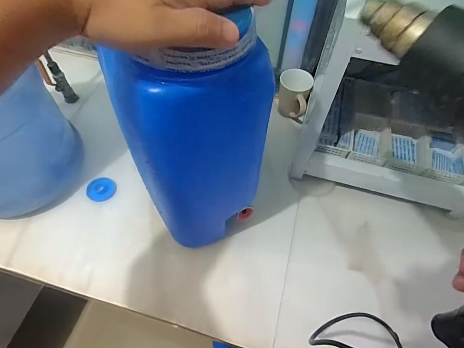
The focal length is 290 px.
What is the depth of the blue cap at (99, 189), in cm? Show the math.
Opposite edges: (86, 189), (116, 189)
Real size ≈ 6.7 cm
Size in pixels = 116 − 86 = 30 px
Depth = focal length × real size ÷ size in pixels = 290 × 6.7 ÷ 30 = 64.8 cm
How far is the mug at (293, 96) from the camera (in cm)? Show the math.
Opposite edges: (296, 68), (296, 118)
Real size ≈ 12.4 cm
Size in pixels = 118 − 68 = 50 px
Depth = focal length × real size ÷ size in pixels = 290 × 12.4 ÷ 50 = 71.9 cm
